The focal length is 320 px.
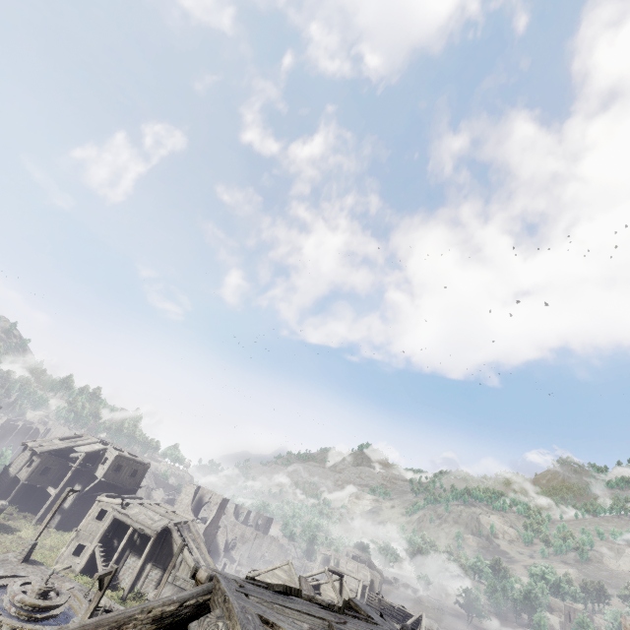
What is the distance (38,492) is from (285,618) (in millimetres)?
47345

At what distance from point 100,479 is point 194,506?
21756 millimetres

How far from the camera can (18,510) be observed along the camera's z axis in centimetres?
3466

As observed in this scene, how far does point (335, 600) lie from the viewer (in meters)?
39.7

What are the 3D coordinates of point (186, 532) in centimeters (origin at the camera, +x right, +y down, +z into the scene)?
(-1329, 2246, 3259)

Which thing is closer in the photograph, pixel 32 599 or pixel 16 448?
pixel 32 599

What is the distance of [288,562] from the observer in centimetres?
3212

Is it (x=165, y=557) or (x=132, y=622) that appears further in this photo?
(x=165, y=557)

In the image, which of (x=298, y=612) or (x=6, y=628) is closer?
(x=298, y=612)

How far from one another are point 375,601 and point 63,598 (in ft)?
156

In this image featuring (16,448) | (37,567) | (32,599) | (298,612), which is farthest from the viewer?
(16,448)

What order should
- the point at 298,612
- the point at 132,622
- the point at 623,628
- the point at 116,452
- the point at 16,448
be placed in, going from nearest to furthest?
the point at 132,622, the point at 298,612, the point at 623,628, the point at 116,452, the point at 16,448

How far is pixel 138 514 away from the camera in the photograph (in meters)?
29.7

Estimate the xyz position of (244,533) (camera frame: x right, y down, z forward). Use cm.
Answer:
(-1761, 5455, 7881)

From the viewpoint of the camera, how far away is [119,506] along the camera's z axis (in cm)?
2955

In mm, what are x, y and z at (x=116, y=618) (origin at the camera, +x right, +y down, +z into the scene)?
(-3537, 5415, 5617)

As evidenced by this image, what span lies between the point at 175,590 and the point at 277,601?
30.6m

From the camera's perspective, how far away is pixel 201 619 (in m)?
5.29

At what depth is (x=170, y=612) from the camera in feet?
19.3

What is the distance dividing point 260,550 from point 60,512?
56622mm

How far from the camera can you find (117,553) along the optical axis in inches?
1089

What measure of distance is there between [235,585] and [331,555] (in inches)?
2711

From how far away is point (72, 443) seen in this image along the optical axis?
39.3m
